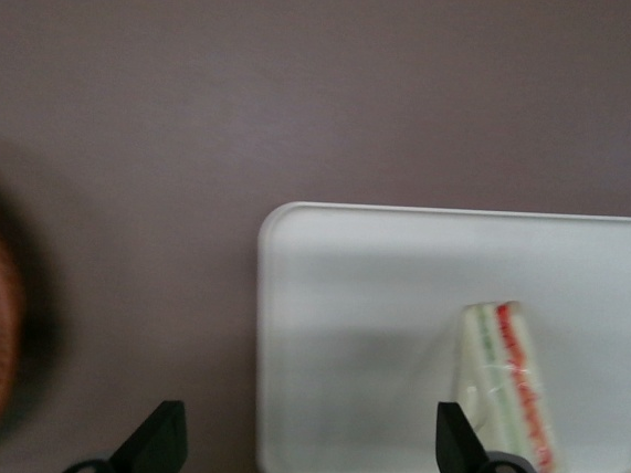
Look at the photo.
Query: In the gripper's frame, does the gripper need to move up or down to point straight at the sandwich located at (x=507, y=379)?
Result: Down.
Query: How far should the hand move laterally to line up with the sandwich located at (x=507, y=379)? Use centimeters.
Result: 13.7 cm right.
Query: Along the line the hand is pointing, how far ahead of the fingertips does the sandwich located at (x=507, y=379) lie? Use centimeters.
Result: 15.7 cm.
